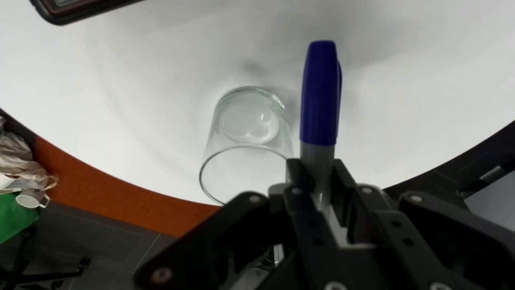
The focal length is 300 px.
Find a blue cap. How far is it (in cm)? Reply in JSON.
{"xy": [322, 69], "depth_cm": 13.3}
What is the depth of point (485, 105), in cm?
30.2
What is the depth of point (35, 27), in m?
0.242
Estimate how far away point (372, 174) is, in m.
0.372
